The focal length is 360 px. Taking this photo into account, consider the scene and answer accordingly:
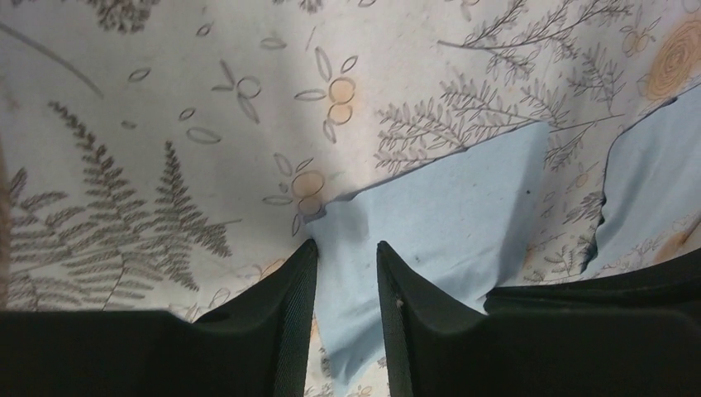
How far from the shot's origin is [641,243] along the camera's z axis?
294 millimetres

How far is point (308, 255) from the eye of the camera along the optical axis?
4.96 inches

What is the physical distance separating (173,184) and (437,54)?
0.10 meters

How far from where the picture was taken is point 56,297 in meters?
0.12

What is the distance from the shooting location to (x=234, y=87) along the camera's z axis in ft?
0.35

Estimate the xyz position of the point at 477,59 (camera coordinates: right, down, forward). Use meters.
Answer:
(0.049, -0.056, 0.139)

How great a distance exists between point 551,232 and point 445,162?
117mm

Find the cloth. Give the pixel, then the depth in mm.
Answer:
[447, 208], 175 mm

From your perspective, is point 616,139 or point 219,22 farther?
point 616,139

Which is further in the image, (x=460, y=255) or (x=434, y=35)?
(x=460, y=255)

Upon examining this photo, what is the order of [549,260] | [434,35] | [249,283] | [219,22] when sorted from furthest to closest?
[549,260], [249,283], [434,35], [219,22]

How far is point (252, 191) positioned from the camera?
12.8 centimetres

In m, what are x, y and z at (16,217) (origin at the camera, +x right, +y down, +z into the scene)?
(-0.097, 0.004, 0.101)

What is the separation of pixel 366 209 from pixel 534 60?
9.6 centimetres

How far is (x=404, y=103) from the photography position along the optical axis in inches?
5.35

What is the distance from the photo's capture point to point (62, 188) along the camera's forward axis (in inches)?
4.03

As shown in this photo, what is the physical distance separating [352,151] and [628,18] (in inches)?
5.72

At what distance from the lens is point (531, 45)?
0.480ft
